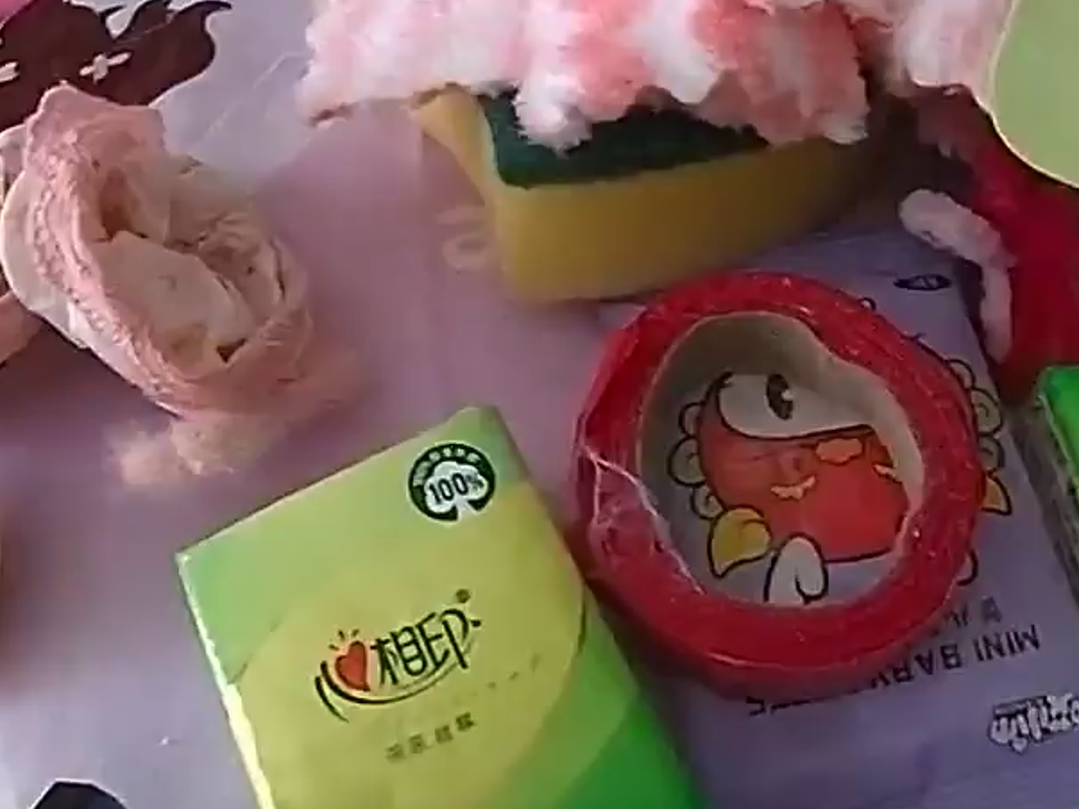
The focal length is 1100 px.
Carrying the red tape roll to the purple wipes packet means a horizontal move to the right in the frame.
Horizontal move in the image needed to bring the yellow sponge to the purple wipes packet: right.
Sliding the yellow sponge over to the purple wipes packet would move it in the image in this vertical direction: down.
